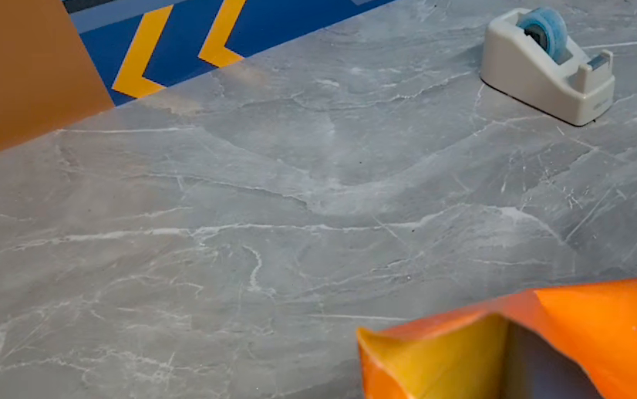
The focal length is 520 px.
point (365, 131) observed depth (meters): 0.45
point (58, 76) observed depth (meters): 0.54
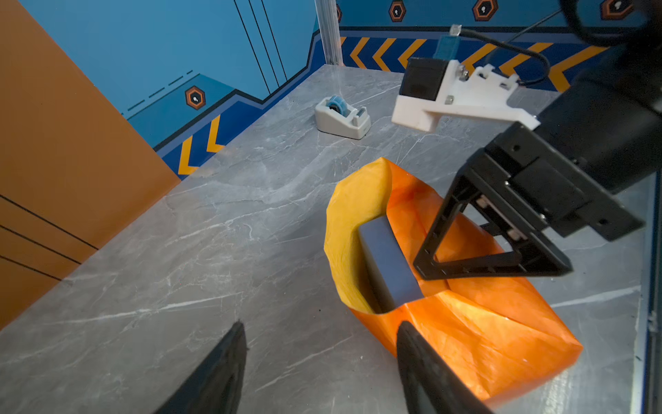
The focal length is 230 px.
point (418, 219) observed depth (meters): 0.20
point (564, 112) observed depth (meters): 0.12
